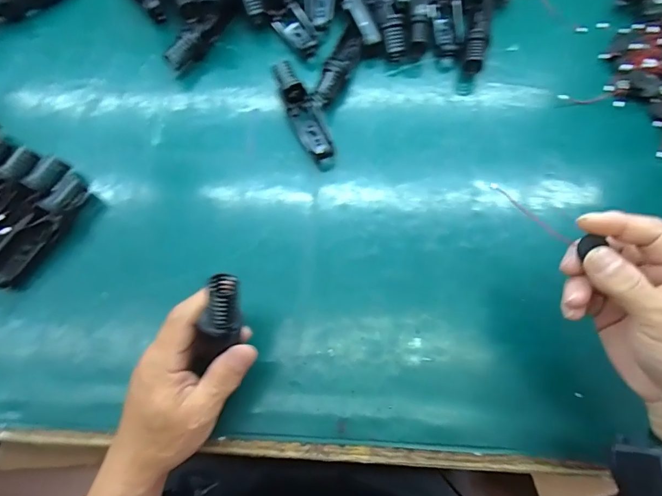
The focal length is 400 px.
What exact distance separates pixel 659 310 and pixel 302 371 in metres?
0.263

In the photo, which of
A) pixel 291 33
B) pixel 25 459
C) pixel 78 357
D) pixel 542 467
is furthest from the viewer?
pixel 25 459

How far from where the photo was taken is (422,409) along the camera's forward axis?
0.350 meters

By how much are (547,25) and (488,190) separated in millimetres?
237

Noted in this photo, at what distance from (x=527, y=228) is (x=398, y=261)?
0.138 meters

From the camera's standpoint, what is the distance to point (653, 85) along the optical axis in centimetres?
43.0

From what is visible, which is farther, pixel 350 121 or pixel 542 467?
pixel 350 121

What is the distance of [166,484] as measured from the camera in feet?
1.083

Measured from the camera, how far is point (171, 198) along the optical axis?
0.414 meters

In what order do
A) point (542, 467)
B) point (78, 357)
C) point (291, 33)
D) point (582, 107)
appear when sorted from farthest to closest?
point (291, 33)
point (582, 107)
point (78, 357)
point (542, 467)

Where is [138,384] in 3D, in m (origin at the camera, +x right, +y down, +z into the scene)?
(-0.136, 0.097, 0.284)

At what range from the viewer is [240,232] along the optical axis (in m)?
0.406

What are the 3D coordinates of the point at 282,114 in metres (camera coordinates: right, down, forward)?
(-0.055, -0.150, 0.451)

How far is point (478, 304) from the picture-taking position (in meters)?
0.383

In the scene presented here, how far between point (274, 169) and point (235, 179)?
0.042 metres

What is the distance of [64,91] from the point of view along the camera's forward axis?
465mm

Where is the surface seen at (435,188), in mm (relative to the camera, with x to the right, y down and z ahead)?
(108, -61, 413)

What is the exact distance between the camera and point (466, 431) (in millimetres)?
344

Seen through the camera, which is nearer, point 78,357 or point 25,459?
point 78,357

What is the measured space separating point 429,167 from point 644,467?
295mm

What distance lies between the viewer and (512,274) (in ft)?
1.282

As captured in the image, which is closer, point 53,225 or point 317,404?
point 317,404

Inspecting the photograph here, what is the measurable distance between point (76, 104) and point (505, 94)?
1.582 ft
